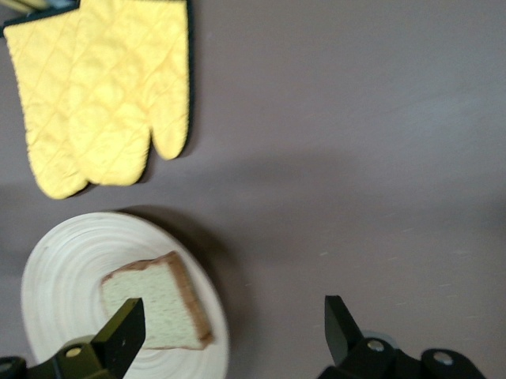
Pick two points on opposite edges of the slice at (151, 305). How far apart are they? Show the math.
True span ≈ 11.4 cm
Edge pixels: (133, 262), (170, 348)
Apparent span = √((170 - 133)² + (348 - 262)²) = 94 px
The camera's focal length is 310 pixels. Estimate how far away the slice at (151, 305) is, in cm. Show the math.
Depth = focal length × true span / apparent span = 310 × 11.4 / 94 = 37.6 cm
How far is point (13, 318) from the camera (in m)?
0.494
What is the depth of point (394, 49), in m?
0.291
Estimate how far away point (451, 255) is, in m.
0.302
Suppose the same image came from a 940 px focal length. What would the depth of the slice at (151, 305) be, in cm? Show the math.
Depth = focal length × true span / apparent span = 940 × 11.4 / 94 = 114.0 cm
